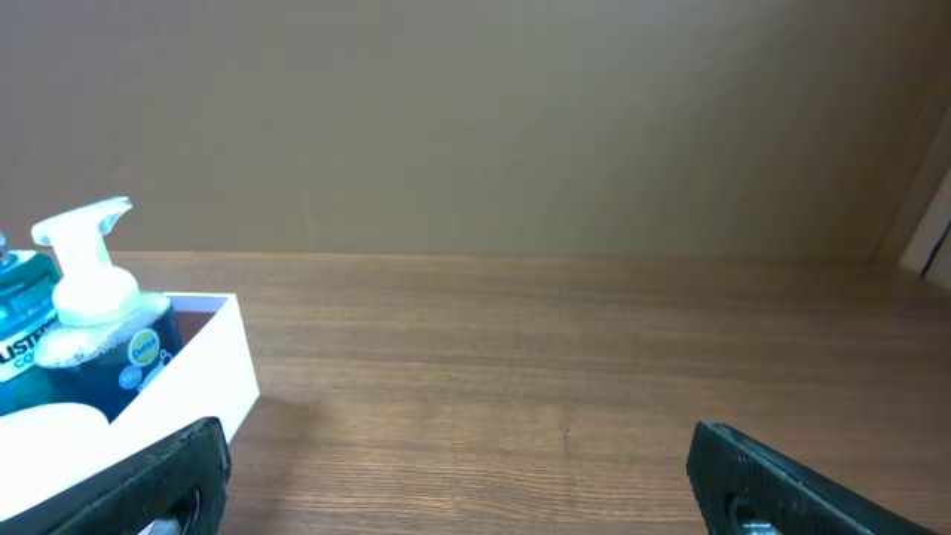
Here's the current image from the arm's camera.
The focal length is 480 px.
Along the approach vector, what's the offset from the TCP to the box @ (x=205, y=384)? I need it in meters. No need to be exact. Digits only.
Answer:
0.18
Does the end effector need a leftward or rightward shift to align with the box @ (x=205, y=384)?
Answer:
left
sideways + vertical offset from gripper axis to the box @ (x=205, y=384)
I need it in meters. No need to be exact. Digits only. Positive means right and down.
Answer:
[-0.17, 0.13]
